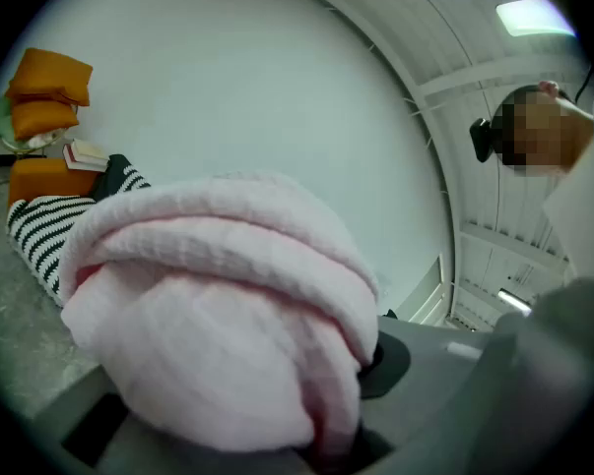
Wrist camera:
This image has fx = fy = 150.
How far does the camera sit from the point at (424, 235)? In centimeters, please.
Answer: 157.8 centimeters
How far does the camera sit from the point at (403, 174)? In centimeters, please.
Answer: 117.2 centimeters
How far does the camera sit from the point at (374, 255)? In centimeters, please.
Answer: 136.7 centimeters
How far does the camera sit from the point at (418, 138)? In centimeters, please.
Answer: 110.3 centimeters
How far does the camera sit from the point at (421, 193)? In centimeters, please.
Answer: 132.8 centimeters
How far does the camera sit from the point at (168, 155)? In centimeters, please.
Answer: 64.5 centimeters
